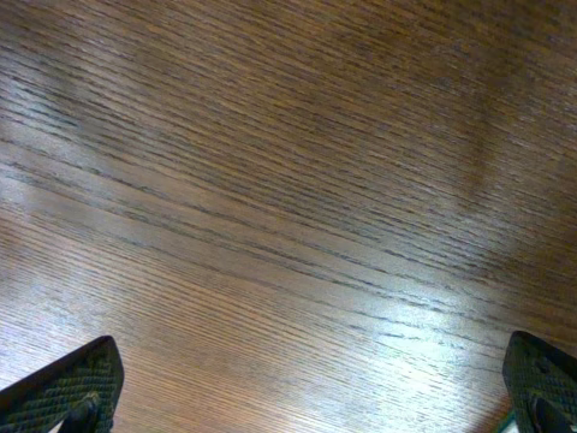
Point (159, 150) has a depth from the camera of 11.4 centimetres.
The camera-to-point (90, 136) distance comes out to 11.5 centimetres.
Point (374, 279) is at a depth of 12.4 centimetres.
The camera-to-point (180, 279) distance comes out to 13.7 centimetres.
